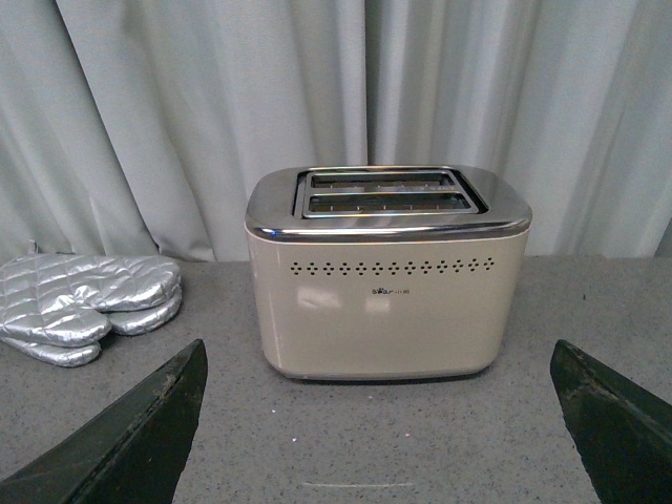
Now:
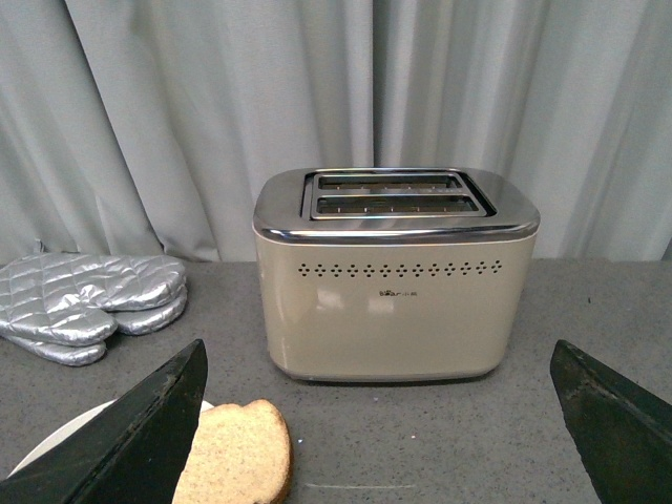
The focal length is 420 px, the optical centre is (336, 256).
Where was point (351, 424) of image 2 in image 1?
[345, 423]
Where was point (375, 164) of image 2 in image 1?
[369, 162]
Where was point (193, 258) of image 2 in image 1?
[188, 258]
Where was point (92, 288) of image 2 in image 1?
[87, 288]
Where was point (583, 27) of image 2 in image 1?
[575, 24]
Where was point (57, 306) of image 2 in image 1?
[51, 307]
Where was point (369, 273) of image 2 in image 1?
[361, 271]
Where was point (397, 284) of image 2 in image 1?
[389, 281]
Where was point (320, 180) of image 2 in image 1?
[313, 178]
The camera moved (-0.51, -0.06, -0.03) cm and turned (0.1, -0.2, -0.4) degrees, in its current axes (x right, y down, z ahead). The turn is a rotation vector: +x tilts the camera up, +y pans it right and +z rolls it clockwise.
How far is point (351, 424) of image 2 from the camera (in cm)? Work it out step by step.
In image 1: (345, 423)
Lens distortion: small
Without the rotation = (345, 423) rotated by (-0.1, 0.2, 0.4) degrees = (345, 424)
Parallax in x = 345 - 351 = -6 px, too small to triangulate
Depth ≈ 38.9 cm
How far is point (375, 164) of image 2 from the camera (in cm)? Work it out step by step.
In image 1: (369, 162)
Lens distortion: small
Without the rotation = (369, 162) rotated by (-0.1, 0.2, 0.4) degrees = (371, 163)
Parallax in x = 371 - 375 = -4 px, too small to triangulate
Depth ≈ 59.2 cm
